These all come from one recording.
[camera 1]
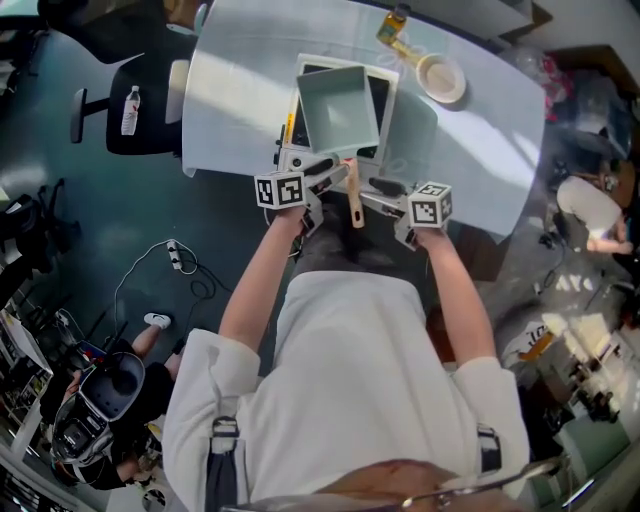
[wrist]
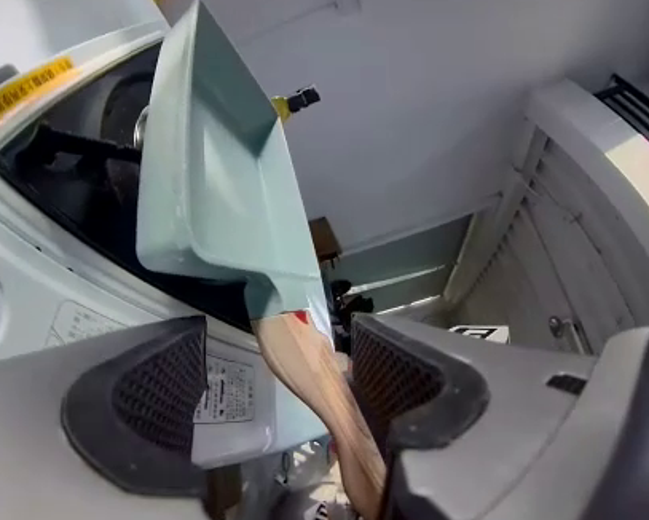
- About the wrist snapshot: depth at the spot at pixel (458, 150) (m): 1.54
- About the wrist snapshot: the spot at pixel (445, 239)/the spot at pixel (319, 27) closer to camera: spot at pixel (319, 27)
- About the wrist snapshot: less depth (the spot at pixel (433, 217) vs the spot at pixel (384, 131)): spot at pixel (384, 131)
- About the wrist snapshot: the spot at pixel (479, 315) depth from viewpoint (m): 4.16
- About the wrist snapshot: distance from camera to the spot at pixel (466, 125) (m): 1.35
